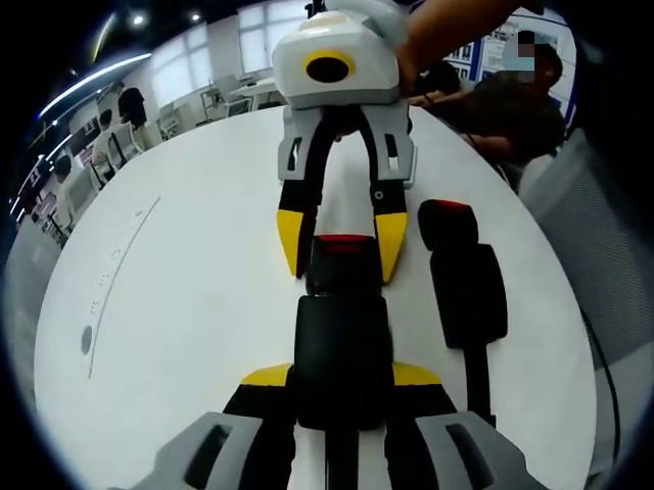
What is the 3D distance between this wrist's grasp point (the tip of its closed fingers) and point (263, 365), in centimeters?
5.3

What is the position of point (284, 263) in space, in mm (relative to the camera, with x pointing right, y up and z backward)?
(-42, -3, -171)

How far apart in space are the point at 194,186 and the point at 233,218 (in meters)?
0.136

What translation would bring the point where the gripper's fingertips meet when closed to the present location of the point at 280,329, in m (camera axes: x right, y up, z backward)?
(-0.042, 0.012, -0.023)

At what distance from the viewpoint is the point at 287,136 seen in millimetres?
142

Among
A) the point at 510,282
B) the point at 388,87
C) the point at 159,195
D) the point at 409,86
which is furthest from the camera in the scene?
the point at 159,195

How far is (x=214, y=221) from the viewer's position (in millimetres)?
208

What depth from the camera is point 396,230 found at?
0.446 feet

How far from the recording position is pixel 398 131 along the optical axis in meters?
0.127

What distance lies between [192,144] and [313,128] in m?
0.479

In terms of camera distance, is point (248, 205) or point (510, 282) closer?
point (510, 282)

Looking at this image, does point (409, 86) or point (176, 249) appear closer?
point (409, 86)

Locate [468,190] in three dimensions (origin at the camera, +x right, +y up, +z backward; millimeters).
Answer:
(169, 90, -232)

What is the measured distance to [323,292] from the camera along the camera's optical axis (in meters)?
0.137

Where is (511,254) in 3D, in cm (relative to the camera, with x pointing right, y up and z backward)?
(17.9, 0.6, -17.0)

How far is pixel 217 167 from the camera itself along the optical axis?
287 mm

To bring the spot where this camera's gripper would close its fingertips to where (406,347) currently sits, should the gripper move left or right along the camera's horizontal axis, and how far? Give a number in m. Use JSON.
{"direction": "right", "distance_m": 0.041}

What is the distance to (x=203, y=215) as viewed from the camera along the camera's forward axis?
0.705 ft

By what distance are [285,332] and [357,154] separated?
0.252 metres

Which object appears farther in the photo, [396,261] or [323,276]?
[396,261]

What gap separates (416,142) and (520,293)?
0.958 ft

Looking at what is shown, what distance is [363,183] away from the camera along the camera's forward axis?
0.235 meters

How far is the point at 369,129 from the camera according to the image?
0.136 meters

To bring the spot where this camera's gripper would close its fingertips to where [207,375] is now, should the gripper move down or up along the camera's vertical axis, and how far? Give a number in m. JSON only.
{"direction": "down", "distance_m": 0.022}

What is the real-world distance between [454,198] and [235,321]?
253mm

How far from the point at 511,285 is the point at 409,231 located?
0.112 metres

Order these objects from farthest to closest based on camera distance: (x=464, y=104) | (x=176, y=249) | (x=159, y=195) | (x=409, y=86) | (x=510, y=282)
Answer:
(x=464, y=104), (x=159, y=195), (x=176, y=249), (x=510, y=282), (x=409, y=86)
